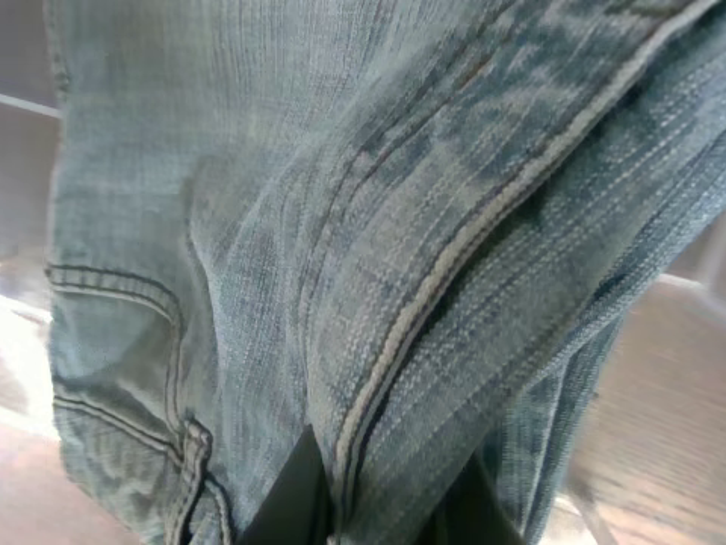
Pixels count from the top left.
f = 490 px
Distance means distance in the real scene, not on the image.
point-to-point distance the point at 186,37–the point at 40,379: 20.2cm
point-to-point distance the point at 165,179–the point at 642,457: 24.0cm
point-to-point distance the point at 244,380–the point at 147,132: 11.9cm
